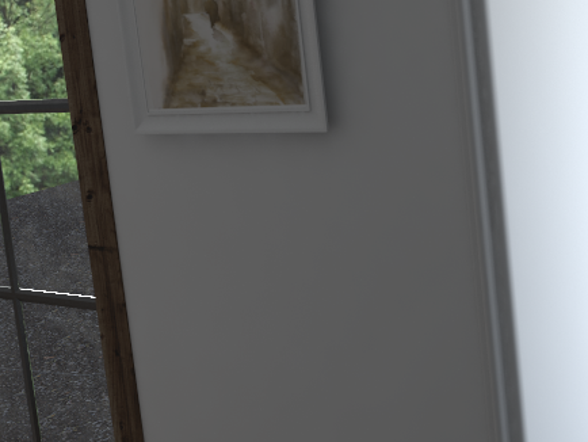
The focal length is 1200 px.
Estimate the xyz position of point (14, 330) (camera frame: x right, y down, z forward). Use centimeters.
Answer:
(-65, 25, 278)

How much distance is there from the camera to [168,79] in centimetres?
208

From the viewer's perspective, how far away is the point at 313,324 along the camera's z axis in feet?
6.65

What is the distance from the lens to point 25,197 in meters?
2.65

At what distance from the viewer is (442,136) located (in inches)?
70.4

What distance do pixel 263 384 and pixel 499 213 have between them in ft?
1.93

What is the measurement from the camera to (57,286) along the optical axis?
2.65 metres

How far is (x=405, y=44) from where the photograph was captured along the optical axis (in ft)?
5.87

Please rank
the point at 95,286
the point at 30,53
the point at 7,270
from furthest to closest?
the point at 7,270, the point at 30,53, the point at 95,286

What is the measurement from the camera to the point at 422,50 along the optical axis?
5.82ft

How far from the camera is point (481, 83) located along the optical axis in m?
1.73

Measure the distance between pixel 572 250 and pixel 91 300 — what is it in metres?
1.10

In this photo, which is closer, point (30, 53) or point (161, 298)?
point (161, 298)

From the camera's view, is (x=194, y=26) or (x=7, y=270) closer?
(x=194, y=26)

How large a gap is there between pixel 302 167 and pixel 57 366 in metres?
1.02

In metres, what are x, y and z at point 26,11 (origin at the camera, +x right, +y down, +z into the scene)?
(-0.57, -0.44, 2.51)

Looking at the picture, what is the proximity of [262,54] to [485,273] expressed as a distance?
51cm

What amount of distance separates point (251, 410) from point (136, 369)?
0.94ft

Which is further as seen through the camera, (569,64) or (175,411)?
(175,411)

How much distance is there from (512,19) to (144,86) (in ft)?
2.26

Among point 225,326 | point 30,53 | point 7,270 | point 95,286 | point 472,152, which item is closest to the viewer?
point 472,152

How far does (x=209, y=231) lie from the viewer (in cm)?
213

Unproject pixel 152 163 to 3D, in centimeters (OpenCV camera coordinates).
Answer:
(-26, -11, 218)
